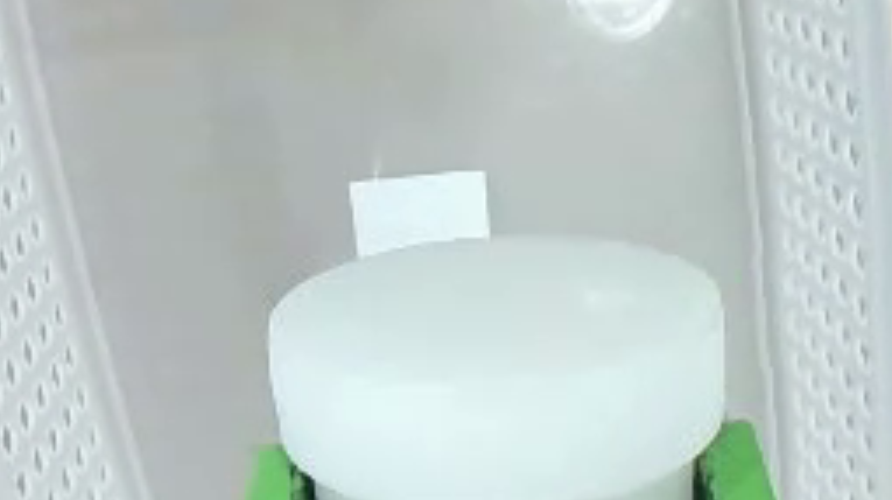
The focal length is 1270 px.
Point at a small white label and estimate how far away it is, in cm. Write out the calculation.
Pixel: (459, 194)
Edges: (356, 218), (484, 205)
Size in the image = sqrt((484 - 356)^2 + (218 - 205)^2) = 129 px
Real size: about 3.3 cm
Depth = focal length * real size / size in the image = 1270 * 3.3 / 129 = 32.5 cm
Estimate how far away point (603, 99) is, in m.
0.320
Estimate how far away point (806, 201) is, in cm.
30.4
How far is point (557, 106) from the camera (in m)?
0.320
